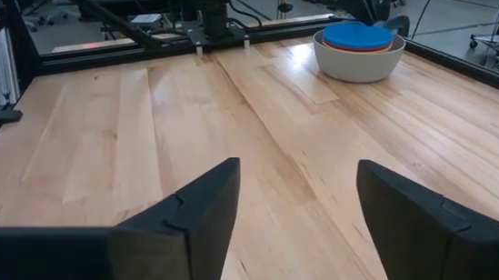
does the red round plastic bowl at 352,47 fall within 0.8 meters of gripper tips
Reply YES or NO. YES.
